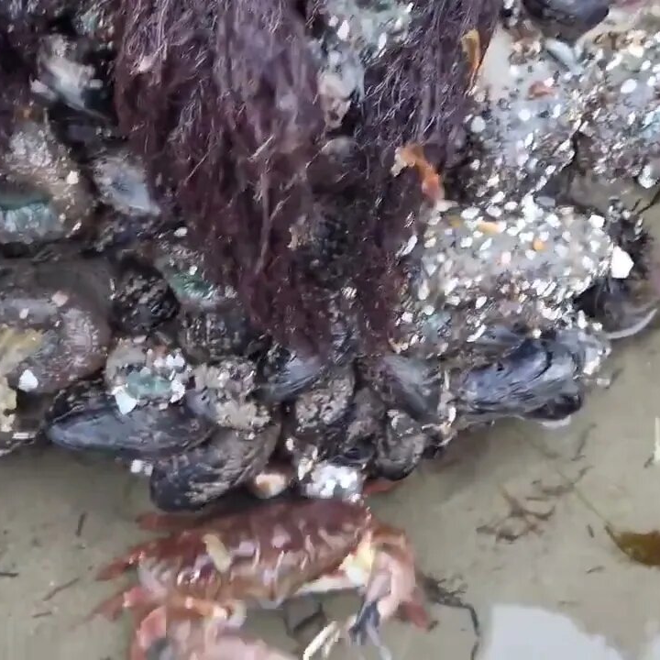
the blue-grey mussel shell at [120, 430] width: 3.0 cm
the blue-grey mussel shell at [120, 430] camera distance: 48.9 cm
